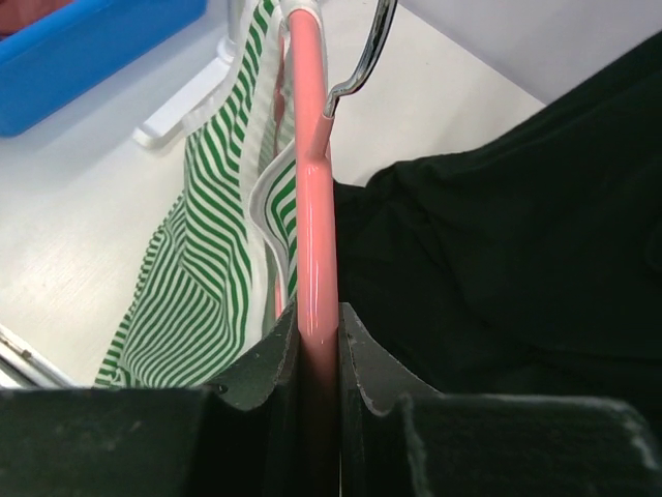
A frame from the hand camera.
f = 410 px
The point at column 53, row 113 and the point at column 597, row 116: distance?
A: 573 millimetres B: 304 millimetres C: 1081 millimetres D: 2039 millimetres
A
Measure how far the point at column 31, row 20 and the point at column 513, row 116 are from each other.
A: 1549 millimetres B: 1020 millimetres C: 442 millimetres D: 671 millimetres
D
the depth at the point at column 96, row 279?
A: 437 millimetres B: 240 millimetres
A
